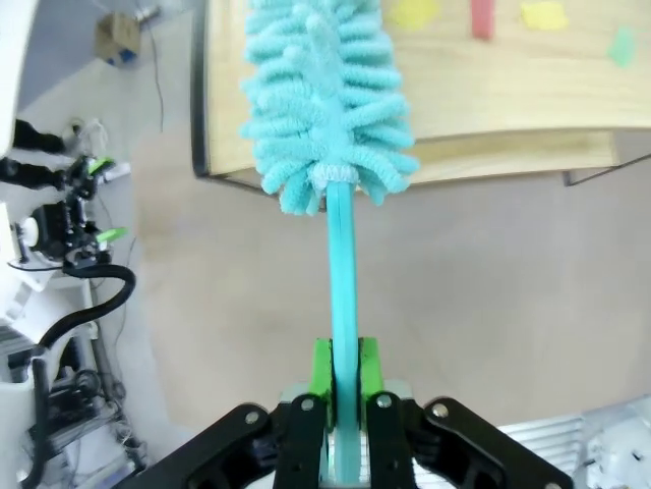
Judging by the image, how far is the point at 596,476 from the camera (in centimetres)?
56.1

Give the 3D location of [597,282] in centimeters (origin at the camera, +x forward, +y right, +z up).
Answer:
(47.8, 44.6, -4.8)

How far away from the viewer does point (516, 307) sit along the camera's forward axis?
0.516 meters

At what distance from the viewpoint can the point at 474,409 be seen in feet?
1.768

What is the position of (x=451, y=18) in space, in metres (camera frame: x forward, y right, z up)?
(0.203, 0.086, 0.159)

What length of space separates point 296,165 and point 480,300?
0.488 meters

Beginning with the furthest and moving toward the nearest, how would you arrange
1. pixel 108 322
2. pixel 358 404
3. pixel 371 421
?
pixel 108 322, pixel 358 404, pixel 371 421

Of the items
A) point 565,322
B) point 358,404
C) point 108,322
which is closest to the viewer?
point 358,404

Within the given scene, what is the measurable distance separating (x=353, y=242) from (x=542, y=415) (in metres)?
0.600

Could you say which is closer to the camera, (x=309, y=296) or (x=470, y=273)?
(x=470, y=273)

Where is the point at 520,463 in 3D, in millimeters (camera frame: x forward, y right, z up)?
(75, 51, -55)

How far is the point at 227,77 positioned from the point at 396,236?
1.240ft

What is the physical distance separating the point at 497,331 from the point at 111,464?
7.409 ft

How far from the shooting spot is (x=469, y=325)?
0.537m

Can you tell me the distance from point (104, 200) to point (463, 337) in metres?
1.953

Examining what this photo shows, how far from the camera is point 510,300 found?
0.519 metres

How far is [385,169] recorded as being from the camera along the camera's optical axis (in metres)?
0.123

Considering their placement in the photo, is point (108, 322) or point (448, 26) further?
point (108, 322)

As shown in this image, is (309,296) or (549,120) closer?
(549,120)

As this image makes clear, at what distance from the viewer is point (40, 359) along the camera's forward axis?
404 millimetres

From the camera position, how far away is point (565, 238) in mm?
491

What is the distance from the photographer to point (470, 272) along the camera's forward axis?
0.533 metres

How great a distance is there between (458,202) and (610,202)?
27.2 centimetres
